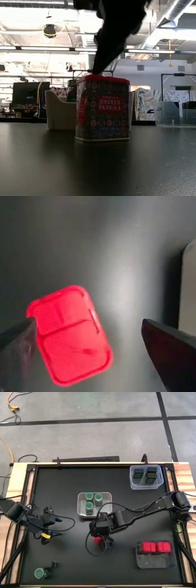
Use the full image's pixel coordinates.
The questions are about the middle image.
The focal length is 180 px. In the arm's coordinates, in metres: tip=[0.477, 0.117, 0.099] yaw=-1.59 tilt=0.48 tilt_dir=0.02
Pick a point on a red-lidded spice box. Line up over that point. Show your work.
Red-lidded spice box: pixel (69, 334)
Spot straight below the gripper: (88, 324)
Error right in the image ≈ -0.014 m
Error up in the image ≈ -0.007 m
Image right, in the arm's axes = (cos(yaw), sin(yaw)) = (cos(-1.59), sin(-1.59)) = (-0.019, -1.000)
Image up, in the arm's axes = (-sin(yaw), cos(yaw)) = (1.000, -0.019)
Move = error right × image right + error up × image up = -0.014 × (-0.019, -1.000) + (-0.007) × (1.000, -0.019) = (-0.007, 0.014) m
New position = tip + move = (0.477, 0.117) + (-0.007, 0.014) = (0.470, 0.131) m
Distance to move = √((-0.007)² + 0.014²) = 0.016 m
Lined up already (within 0.02 m)? 0.016 < 0.02, so yes
